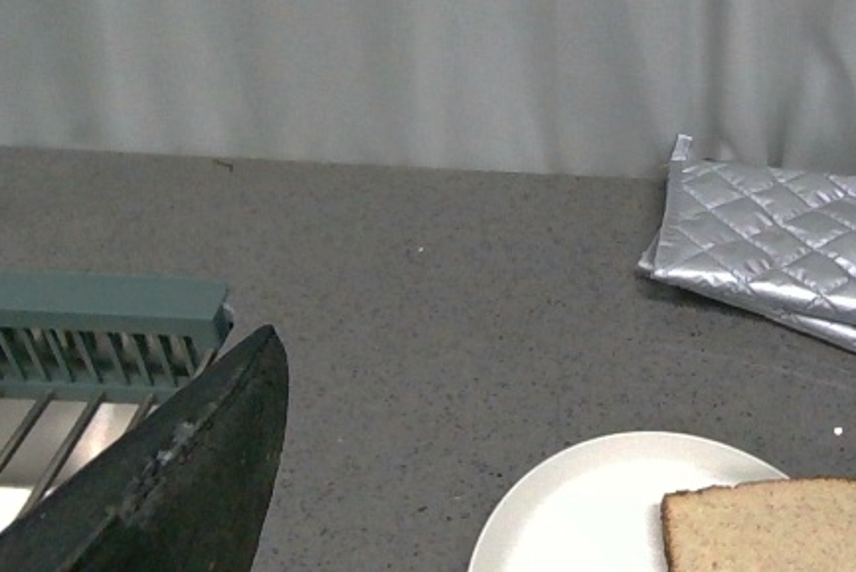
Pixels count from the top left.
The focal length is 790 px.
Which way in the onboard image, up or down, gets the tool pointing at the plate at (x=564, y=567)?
Down.
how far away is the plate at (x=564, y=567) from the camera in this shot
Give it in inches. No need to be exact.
14 inches.
